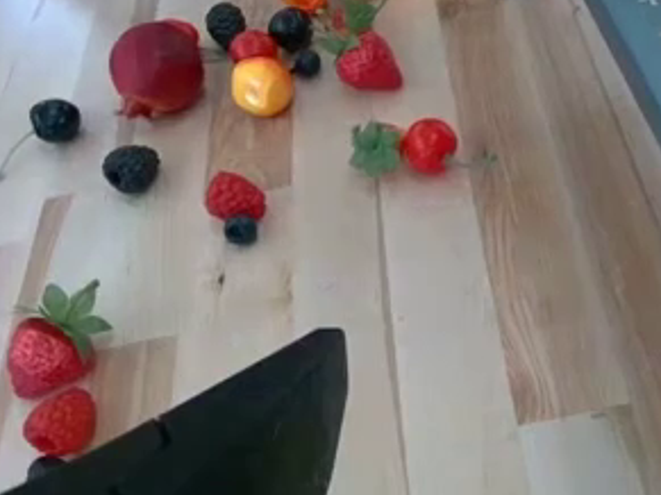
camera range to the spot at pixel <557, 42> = 39 centimetres
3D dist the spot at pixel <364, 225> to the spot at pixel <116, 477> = 28 centimetres
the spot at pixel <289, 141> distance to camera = 40 centimetres
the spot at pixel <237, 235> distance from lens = 36 centimetres
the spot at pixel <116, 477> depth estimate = 7 centimetres
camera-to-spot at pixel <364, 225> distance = 35 centimetres
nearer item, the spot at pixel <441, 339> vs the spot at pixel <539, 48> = the spot at pixel <441, 339>
